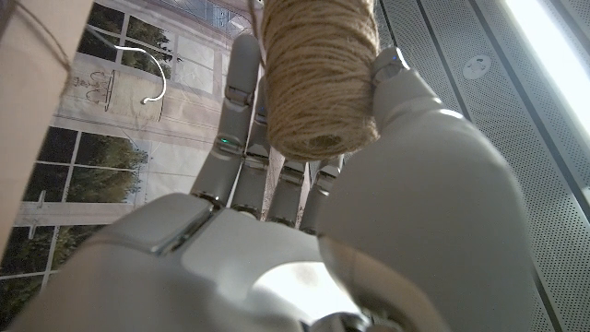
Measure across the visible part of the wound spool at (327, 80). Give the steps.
True span: about 5.2 cm
Opposite edges: (265, 80), (371, 80)
Span in the image = 371 - 265 = 106 px
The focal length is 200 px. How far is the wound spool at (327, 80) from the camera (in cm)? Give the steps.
Depth = focal length * true span / span in the image = 200 * 5.2 / 106 = 9.8 cm
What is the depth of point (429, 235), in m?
0.05
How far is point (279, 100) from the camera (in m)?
0.10
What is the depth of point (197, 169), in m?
0.58
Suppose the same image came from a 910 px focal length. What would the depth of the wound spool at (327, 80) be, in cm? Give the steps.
Depth = focal length * true span / span in the image = 910 * 5.2 / 106 = 44.6 cm
